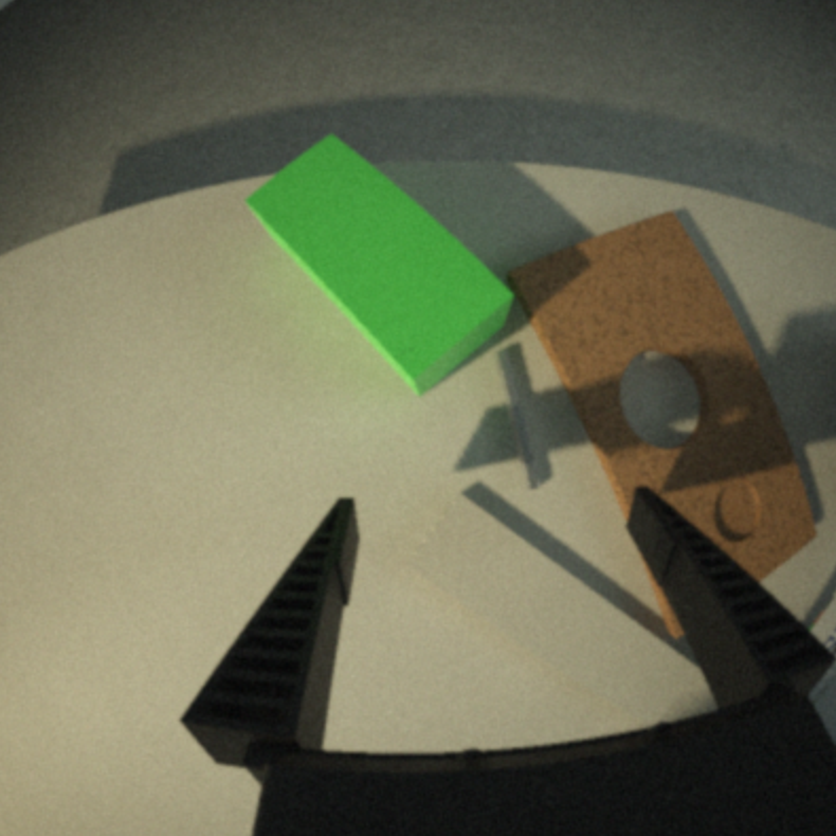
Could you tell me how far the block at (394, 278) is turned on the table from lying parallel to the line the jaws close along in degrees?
50 deg
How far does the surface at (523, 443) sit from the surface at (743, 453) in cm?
10 cm
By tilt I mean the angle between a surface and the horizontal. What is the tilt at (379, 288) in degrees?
0 deg
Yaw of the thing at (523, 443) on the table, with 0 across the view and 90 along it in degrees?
77 deg
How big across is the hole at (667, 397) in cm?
4 cm
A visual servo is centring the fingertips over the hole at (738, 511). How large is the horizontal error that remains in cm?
11 cm
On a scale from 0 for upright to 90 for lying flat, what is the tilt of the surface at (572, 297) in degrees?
90 deg
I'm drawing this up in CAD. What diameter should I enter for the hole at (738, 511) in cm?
3 cm
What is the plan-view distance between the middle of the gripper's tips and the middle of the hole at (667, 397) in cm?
8 cm
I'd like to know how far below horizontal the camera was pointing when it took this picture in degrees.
82 deg
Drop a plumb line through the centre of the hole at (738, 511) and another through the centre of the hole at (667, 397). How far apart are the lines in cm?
6 cm
